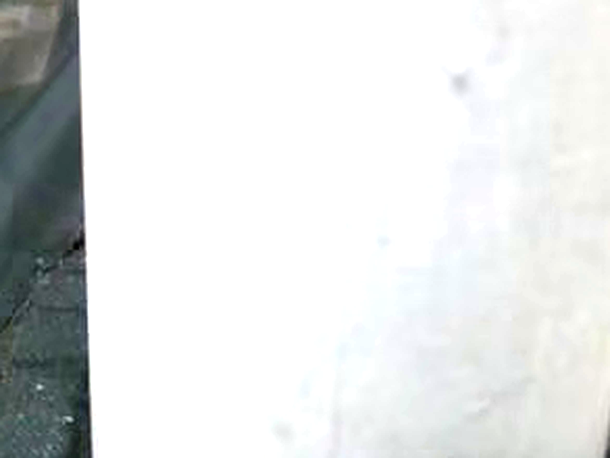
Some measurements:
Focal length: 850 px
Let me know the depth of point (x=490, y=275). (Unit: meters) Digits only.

0.055

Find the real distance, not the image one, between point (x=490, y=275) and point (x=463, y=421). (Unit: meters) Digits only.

0.010

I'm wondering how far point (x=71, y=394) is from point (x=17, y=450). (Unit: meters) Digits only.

0.006

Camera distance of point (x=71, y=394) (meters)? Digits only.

0.068

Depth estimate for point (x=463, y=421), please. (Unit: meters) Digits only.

0.057

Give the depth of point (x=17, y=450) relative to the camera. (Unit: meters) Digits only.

0.063

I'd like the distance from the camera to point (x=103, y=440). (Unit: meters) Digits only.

0.063

